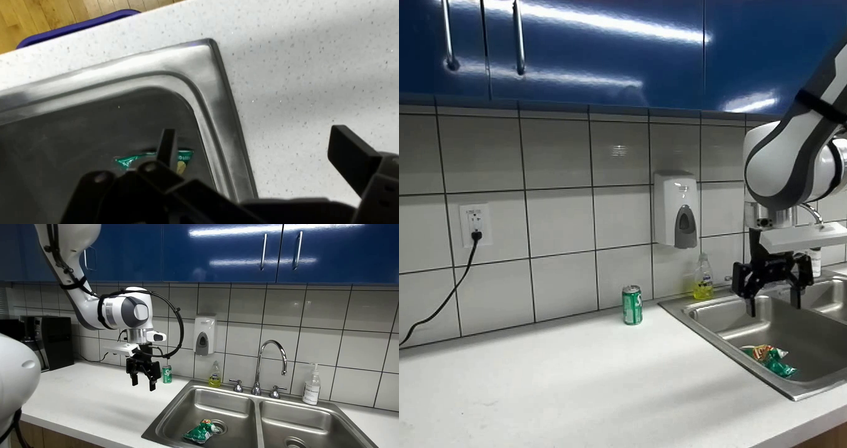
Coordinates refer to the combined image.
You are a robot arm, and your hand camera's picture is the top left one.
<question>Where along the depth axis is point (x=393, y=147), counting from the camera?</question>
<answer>About 13.3 inches from the camera.</answer>
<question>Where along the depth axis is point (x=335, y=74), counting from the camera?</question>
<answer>About 12.1 inches from the camera.</answer>
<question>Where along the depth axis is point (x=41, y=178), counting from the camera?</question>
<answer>About 21.1 inches from the camera.</answer>
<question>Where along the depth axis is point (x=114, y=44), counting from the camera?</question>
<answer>About 12.3 inches from the camera.</answer>
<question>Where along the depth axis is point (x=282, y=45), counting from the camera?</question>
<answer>About 11.8 inches from the camera.</answer>
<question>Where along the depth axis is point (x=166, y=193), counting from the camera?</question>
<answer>About 3.7 inches from the camera.</answer>
